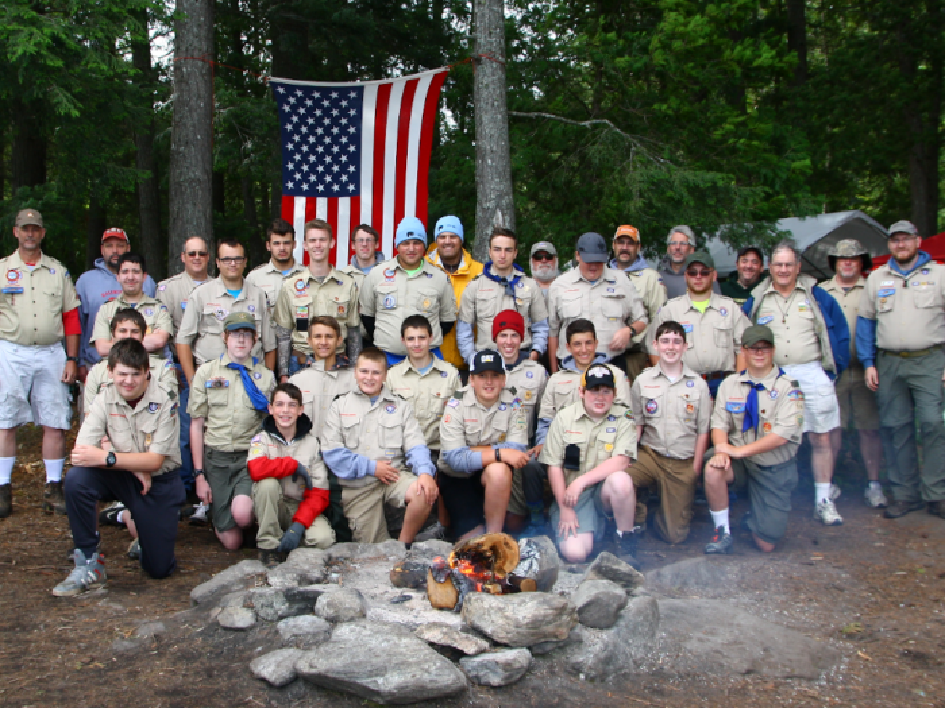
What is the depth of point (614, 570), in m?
4.066
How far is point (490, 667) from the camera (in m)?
3.248
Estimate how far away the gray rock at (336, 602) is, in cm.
364.5
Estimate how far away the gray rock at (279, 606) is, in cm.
369.9
